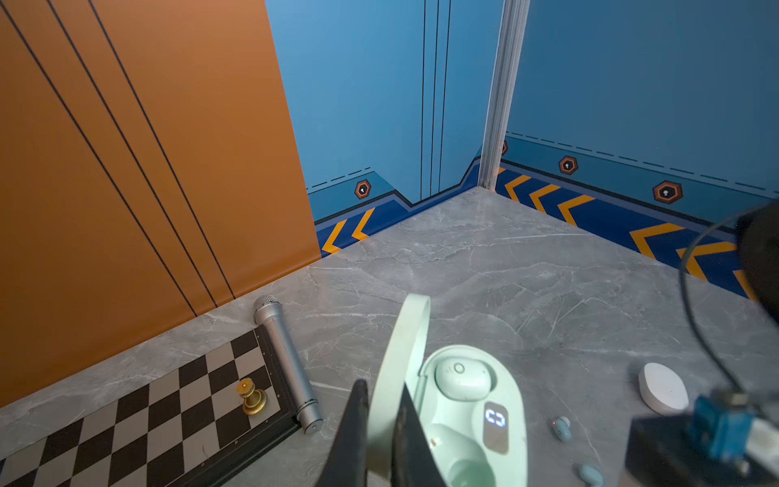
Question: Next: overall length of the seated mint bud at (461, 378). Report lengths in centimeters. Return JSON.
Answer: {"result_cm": 2.1}

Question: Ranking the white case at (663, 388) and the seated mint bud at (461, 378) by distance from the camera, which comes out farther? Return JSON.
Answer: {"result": "white case"}

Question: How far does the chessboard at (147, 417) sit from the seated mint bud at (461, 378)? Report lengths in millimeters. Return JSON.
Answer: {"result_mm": 438}

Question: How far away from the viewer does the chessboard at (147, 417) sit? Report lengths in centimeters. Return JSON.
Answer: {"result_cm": 34.6}

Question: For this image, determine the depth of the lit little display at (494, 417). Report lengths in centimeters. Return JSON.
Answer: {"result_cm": 9.6}

